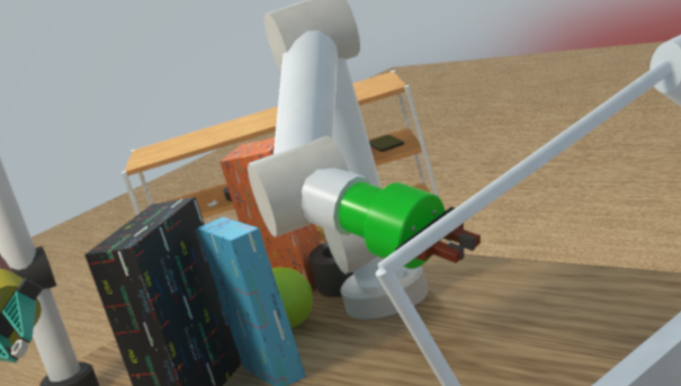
Operator: how far is it the box near x=251, y=301 to the point at x=440, y=248
(Unit: cm) Answer in a sentence.
Robot: The straight-line distance between the box near x=251, y=301 and the point at x=440, y=248 is 27 cm.
Operator: Is the point at x=115, y=367 set back farther from the camera than the box near x=251, y=301? True or false?
Robot: true
Operator: What's the camera depth reading for the point at x=195, y=313, in cm? Answer in a sentence.
Robot: The estimated depth of the point at x=195, y=313 from the camera is 129 cm.
Operator: How far is it from the point at x=158, y=362 over to the point at x=115, y=367, in cm? Answer in a sentence.
Robot: A straight line from the point at x=158, y=362 to the point at x=115, y=367 would be 26 cm long.
